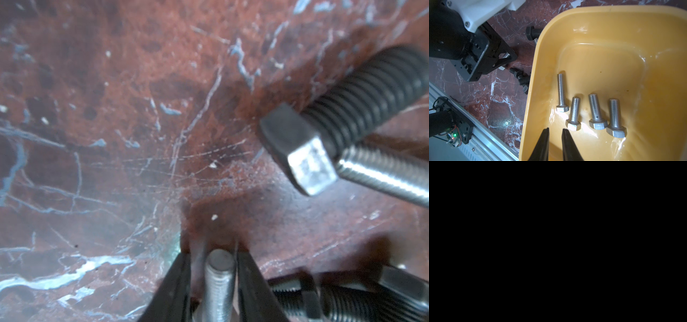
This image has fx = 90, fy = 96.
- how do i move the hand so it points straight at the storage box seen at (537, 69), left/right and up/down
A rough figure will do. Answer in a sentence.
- Slide 1 inch left and 2 inches up.
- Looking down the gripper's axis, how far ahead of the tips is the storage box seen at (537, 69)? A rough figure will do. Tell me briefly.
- Around 2 inches to go.
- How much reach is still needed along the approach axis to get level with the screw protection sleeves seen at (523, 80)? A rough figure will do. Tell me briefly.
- Estimated 4 inches.
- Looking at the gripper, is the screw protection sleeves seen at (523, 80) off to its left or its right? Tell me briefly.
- Left.
